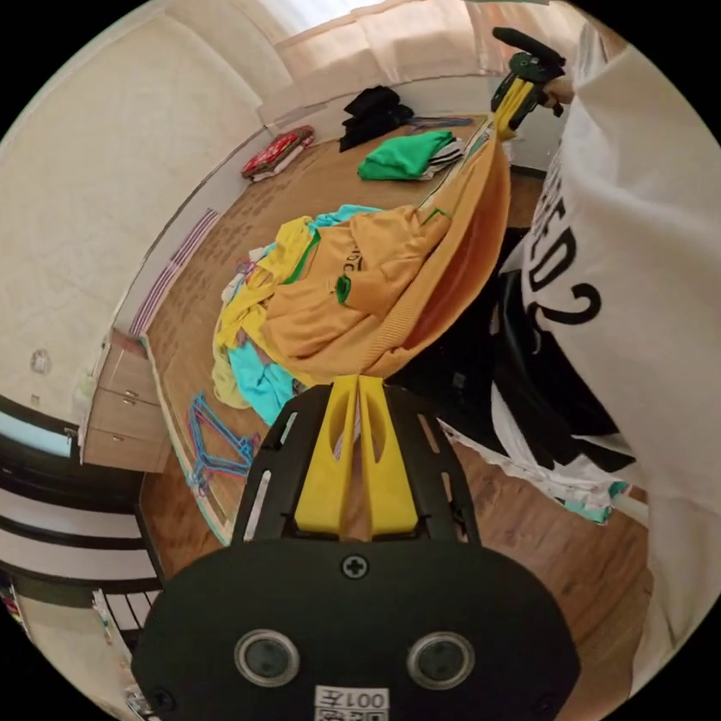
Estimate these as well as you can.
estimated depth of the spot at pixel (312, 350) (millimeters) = 548
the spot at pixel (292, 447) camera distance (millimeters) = 80
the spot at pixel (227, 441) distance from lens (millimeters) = 648
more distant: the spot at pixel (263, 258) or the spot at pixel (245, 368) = spot at pixel (263, 258)
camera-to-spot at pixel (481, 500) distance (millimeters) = 779
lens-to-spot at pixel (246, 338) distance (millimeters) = 698
